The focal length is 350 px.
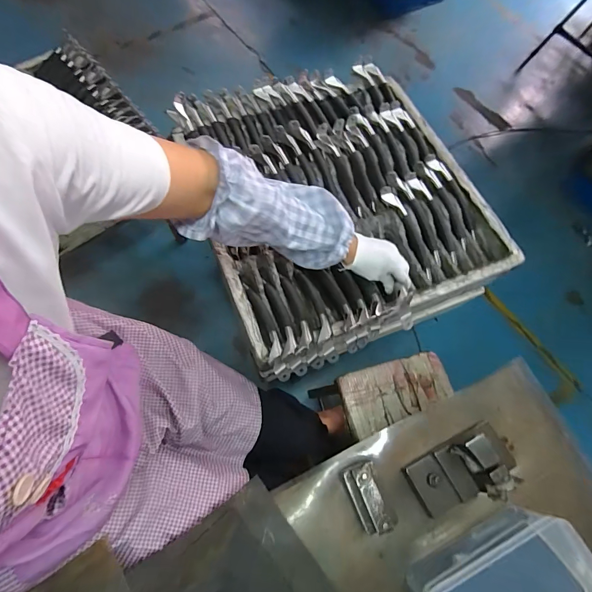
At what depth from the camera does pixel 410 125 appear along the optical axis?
809mm

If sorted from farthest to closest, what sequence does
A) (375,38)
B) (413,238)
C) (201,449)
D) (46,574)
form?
(375,38), (413,238), (201,449), (46,574)

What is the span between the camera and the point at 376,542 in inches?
17.01

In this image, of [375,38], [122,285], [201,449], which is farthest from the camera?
[375,38]

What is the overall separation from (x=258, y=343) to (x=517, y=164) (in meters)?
1.778

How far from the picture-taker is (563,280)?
174.5 centimetres

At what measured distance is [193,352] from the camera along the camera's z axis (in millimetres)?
584

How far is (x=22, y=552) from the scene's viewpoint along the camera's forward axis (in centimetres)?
35.6

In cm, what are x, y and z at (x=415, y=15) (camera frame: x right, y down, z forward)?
(69.9, -165.9, 216.7)

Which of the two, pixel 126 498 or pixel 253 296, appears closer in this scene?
pixel 126 498

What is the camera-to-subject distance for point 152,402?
519 millimetres

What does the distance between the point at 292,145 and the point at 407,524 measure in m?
0.678

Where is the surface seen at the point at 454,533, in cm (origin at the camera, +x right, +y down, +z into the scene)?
(18.9, 28.6, 43.1)

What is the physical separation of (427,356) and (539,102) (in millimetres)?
2161

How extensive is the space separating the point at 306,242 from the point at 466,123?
71.64 inches

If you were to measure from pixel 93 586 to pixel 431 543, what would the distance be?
405 mm

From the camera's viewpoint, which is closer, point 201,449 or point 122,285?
point 201,449

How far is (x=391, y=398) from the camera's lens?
89.7 centimetres

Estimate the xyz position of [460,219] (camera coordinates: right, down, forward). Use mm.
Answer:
(337, -156, 753)

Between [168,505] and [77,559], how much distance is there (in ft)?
0.375

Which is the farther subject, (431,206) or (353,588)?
(431,206)

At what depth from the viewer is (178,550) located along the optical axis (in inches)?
16.40

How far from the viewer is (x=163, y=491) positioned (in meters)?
0.481
